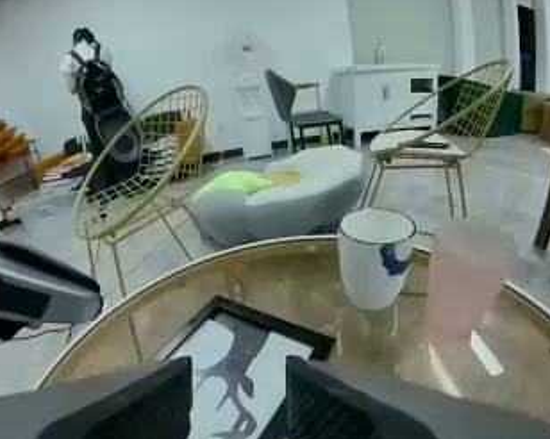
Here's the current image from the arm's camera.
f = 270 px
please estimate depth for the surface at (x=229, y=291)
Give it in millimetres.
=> about 372 millimetres
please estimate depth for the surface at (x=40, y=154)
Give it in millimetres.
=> about 2481 millimetres
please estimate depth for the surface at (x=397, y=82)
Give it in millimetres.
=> about 2406 millimetres
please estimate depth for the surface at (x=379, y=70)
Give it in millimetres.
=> about 2328 millimetres
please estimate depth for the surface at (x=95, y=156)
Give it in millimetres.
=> about 2031 millimetres
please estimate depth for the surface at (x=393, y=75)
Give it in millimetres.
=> about 2370 millimetres
